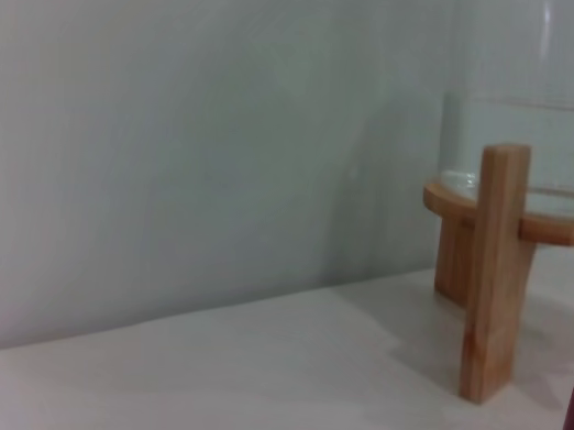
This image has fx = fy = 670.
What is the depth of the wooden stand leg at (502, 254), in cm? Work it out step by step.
Real size: about 14.2 cm
Opposite edges: (489, 397), (513, 145)
Size in pixels = sqrt((513 - 489)^2 + (397 - 145)^2) = 253 px
Distance = focal length * real size / size in pixels = 670 * 14.2 / 253 = 37.6 cm
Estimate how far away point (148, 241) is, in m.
0.449
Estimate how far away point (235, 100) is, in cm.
46.2
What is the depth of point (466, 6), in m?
0.468
